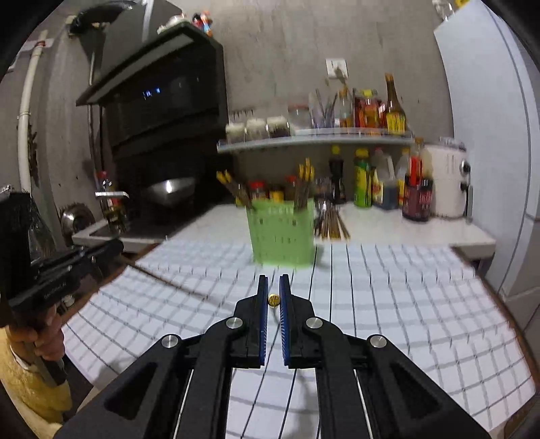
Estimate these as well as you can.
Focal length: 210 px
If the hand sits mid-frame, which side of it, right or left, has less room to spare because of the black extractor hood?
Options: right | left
left
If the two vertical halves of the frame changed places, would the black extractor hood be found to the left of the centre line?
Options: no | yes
no
